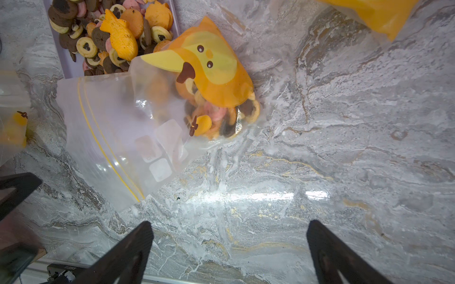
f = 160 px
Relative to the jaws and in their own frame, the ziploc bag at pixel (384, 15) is 0.145 m to the right, 0.118 m up and 0.119 m forward.
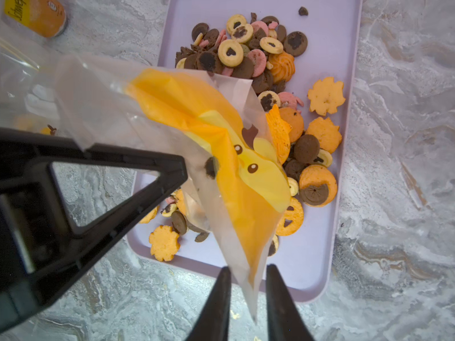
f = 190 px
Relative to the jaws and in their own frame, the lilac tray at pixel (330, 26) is 0.106 m to the right, 0.129 m up and 0.236 m forward.
